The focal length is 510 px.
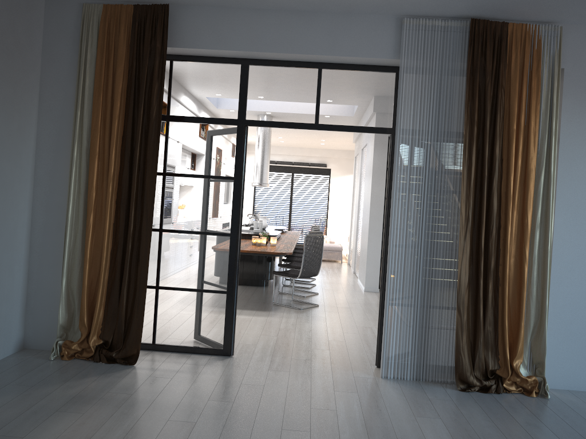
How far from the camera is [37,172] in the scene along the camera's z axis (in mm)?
4440

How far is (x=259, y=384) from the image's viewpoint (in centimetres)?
392

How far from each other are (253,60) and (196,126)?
0.78 m

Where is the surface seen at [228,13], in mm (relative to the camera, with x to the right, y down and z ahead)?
(-560, -1665, 4376)

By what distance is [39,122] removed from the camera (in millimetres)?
4441

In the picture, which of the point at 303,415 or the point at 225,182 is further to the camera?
the point at 225,182

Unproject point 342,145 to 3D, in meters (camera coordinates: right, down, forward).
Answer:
(1.54, -1.89, 15.80)

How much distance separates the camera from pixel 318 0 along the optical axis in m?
4.11

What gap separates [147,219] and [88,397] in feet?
4.70

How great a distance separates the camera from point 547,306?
412 centimetres

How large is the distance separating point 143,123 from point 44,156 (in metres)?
0.96

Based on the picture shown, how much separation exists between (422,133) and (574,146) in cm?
128

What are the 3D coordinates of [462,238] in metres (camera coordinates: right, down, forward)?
(1.37, 0.26, 4.11)

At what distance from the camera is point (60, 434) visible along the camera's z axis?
2.93 m

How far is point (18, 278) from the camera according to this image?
4.30 metres

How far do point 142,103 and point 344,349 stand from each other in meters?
3.01

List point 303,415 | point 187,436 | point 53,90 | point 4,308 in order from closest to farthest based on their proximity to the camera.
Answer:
point 187,436, point 303,415, point 4,308, point 53,90

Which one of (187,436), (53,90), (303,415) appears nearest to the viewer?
(187,436)

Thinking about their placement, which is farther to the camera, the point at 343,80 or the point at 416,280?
the point at 343,80

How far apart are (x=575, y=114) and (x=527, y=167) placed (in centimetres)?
64

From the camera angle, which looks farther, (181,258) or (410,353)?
(181,258)

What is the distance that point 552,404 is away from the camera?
3908mm

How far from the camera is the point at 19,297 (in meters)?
4.34
